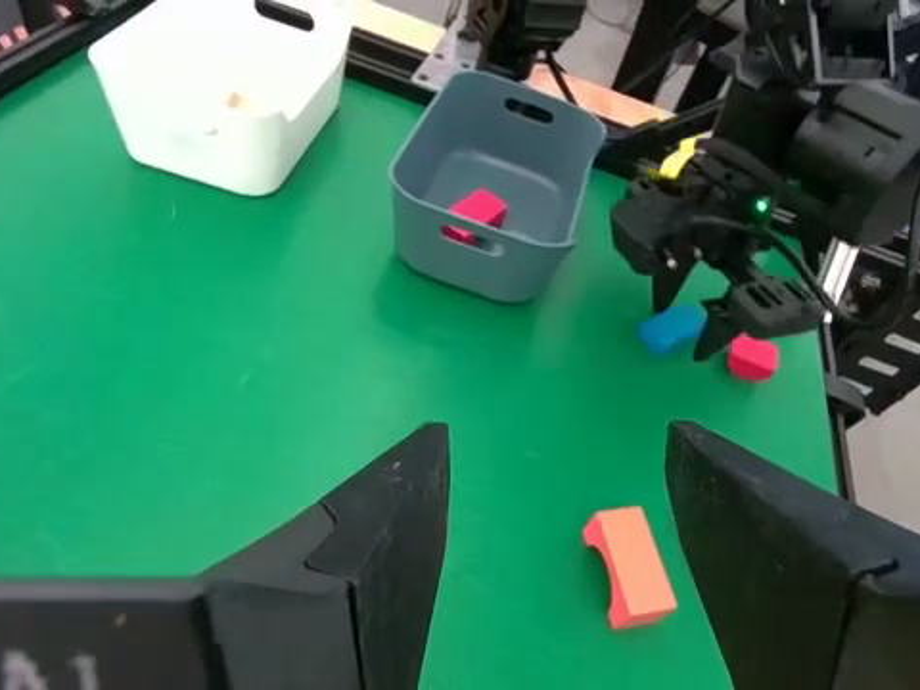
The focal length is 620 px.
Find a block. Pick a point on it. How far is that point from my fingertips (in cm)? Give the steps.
Where the fingertips would meet: at (557, 459), depth ≈ 11.0 cm
Block: at (616, 529), depth ≈ 36.4 cm
Ahead = object depth - fingertip depth = 36.4 - 11.0 = 25.4 cm
Right of the fingertips ≈ 5.8 cm
Down from the fingertips ≈ 8.6 cm
Straight-line distance = √(ahead² + right² + down²) = √(25.4² + 5.8² + 8.6²) = 27.4 cm
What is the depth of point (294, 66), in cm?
54.9
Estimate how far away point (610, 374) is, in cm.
48.1
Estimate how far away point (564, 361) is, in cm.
47.8
